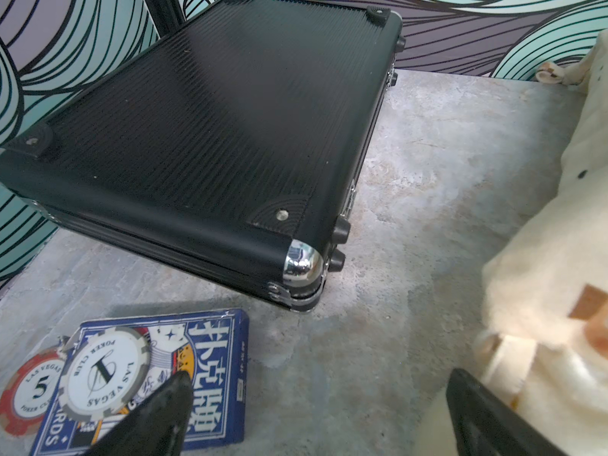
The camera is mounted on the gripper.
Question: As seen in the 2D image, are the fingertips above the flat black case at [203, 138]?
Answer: no

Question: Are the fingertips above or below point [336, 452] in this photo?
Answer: above

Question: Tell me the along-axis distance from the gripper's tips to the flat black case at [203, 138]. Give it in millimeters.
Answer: about 107 mm

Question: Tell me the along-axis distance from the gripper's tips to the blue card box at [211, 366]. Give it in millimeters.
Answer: about 25 mm

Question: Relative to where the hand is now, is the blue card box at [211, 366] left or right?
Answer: left

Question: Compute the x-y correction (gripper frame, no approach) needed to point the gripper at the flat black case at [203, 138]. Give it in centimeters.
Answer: 7.4 cm to the left and 6.4 cm up

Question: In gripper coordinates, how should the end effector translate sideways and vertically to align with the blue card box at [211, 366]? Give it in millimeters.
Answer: 56 mm to the left and 30 mm down

